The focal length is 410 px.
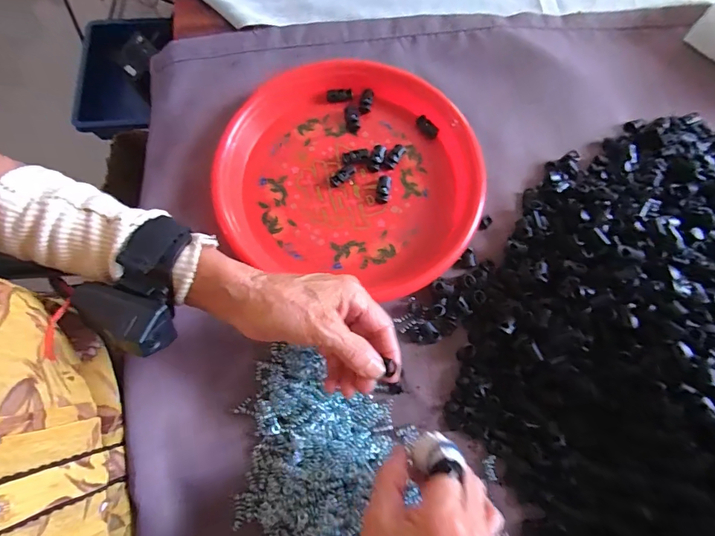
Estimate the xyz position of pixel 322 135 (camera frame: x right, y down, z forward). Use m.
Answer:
(-0.037, -0.141, 0.432)

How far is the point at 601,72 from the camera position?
45.7cm

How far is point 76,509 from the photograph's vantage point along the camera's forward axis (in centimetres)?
24.1

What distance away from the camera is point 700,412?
0.276 meters

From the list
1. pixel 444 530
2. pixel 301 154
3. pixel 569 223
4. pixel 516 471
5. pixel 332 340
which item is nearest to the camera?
pixel 444 530

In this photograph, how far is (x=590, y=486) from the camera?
31.5 centimetres

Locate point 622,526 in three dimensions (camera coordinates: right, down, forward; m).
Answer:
(0.200, 0.194, 0.303)

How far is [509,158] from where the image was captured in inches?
17.02

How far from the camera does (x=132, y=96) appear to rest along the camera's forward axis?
0.841 metres

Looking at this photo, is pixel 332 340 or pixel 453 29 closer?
pixel 332 340

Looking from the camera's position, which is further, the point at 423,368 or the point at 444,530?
the point at 423,368

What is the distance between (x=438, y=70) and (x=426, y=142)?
102 millimetres

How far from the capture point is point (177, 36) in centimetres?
47.2

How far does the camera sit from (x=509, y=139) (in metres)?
0.440

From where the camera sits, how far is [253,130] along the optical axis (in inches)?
16.41

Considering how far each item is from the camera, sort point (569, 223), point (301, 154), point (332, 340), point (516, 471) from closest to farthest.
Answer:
point (332, 340)
point (516, 471)
point (569, 223)
point (301, 154)

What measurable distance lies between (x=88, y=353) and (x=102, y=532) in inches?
5.02

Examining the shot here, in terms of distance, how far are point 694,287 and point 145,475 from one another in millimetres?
457

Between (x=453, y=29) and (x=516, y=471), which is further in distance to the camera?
(x=453, y=29)

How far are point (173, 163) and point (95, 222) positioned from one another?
0.169 metres

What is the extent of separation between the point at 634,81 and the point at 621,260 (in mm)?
258

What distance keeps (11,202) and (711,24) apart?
0.684m

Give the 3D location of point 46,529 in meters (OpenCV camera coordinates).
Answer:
(-0.170, 0.143, 0.223)
